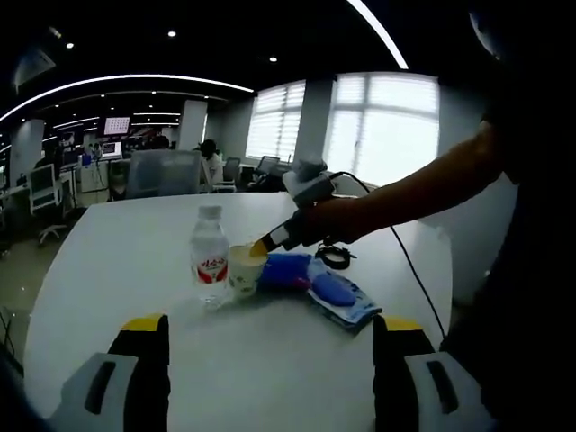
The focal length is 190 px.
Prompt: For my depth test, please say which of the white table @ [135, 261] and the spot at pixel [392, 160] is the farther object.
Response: spot at pixel [392, 160]

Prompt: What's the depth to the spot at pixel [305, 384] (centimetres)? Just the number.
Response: 18.2

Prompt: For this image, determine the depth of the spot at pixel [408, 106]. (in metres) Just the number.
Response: 1.624

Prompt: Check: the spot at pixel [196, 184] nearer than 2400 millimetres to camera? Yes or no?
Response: yes

